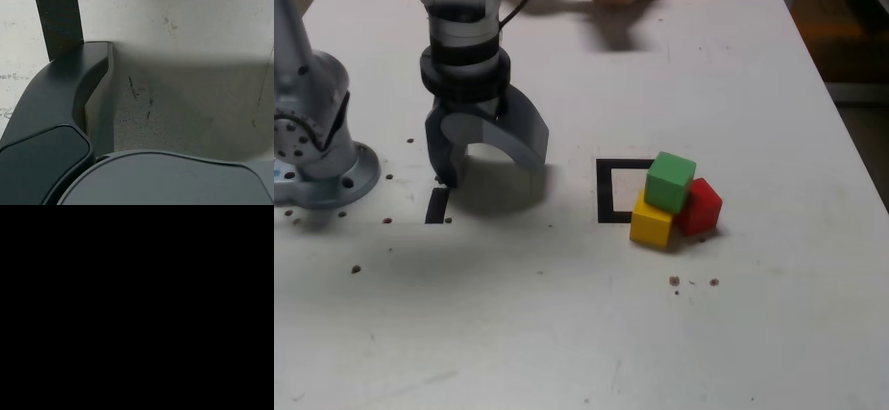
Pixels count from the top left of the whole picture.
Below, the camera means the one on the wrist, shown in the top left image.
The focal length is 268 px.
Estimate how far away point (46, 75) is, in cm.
9.7
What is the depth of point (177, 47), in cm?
12.7
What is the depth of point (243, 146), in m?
0.158
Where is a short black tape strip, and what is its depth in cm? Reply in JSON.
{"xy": [57, 10], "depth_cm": 12.2}
